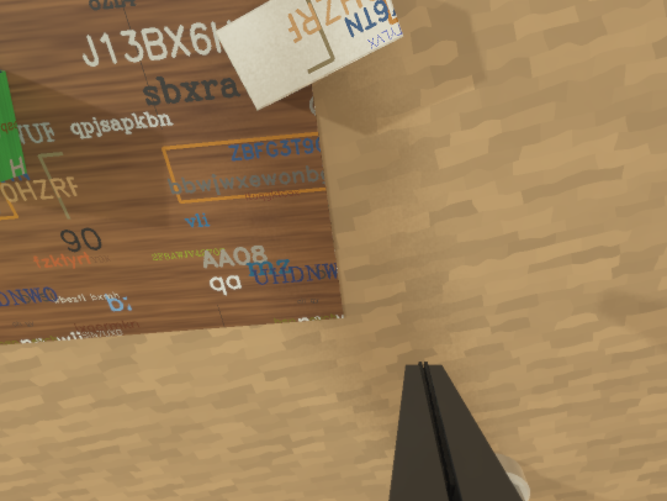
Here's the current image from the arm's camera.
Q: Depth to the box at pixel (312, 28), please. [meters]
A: 0.176 meters
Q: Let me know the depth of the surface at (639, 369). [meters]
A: 0.319 meters
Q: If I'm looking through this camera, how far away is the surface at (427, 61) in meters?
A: 0.228 meters
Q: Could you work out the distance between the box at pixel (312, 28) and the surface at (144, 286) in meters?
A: 0.228 meters
